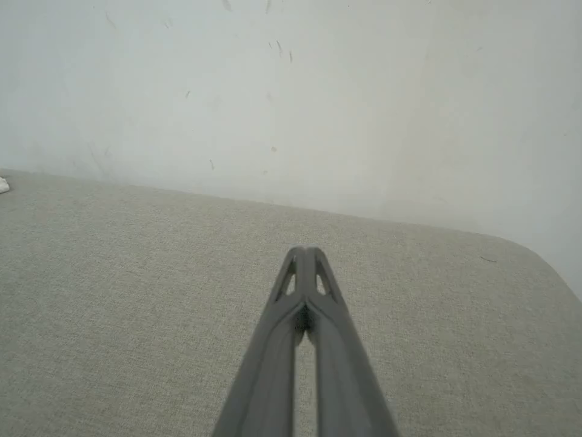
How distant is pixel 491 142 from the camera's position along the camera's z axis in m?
0.456

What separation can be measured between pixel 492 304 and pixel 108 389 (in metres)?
0.356

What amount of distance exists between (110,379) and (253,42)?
0.452 metres

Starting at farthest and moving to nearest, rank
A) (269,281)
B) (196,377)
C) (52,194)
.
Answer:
(52,194)
(269,281)
(196,377)

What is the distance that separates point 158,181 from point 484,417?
2.080 feet

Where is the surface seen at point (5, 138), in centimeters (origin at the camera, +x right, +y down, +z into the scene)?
(-62.0, -17.3, 65.3)

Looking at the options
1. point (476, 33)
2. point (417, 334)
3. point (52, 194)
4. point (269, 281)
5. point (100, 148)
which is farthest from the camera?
point (100, 148)

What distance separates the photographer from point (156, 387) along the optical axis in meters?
0.214

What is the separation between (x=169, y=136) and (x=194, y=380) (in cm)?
46.9

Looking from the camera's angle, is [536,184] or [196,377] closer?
[196,377]

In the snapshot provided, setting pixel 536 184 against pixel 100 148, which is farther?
pixel 100 148

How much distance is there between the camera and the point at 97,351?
233 millimetres

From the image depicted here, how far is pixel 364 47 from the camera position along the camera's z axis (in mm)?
422

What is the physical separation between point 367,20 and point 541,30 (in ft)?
0.762

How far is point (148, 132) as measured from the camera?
574 mm

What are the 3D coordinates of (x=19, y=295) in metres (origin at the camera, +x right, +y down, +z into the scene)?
(-0.244, 0.070, 0.272)

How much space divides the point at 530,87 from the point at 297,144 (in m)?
0.361

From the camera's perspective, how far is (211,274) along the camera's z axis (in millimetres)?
309

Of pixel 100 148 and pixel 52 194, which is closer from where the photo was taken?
pixel 52 194

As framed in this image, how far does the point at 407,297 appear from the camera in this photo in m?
0.302

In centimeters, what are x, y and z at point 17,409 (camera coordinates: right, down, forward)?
(-18.4, 12.8, 19.9)

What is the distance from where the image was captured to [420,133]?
1.546ft

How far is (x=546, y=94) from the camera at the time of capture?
40.4 cm
